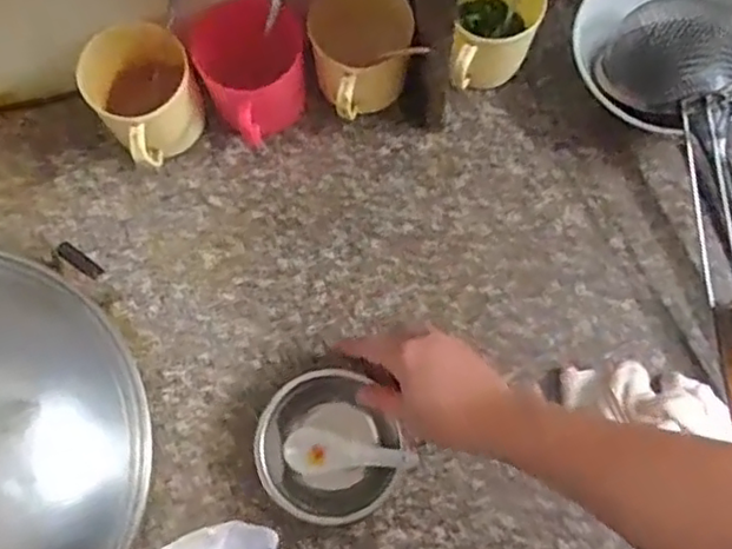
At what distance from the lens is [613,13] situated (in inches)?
27.69

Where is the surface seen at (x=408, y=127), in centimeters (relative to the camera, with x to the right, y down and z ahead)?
(4.3, -14.9, 73.5)

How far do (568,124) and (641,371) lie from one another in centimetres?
27.6

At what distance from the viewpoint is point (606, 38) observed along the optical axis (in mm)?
711

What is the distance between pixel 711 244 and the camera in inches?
27.65

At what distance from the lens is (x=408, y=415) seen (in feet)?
1.885

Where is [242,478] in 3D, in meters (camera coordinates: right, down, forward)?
(-0.112, 0.185, 0.656)

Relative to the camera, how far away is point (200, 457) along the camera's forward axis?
65.8 cm

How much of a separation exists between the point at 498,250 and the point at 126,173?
0.374m

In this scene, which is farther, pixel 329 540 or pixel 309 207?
pixel 309 207

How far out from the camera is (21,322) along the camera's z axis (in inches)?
24.93

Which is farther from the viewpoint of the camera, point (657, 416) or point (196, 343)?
point (196, 343)

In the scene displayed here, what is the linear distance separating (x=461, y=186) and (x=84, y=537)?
465 mm

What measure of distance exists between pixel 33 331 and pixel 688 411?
56.1 centimetres

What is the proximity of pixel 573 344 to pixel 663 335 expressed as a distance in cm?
8.6

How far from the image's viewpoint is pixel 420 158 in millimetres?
726

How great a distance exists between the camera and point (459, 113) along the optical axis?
0.738 meters

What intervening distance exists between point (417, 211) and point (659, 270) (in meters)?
0.239

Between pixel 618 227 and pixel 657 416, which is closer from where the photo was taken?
pixel 657 416

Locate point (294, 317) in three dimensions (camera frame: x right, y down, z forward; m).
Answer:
(-0.068, 0.041, 0.687)

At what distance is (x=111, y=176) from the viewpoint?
72.4cm
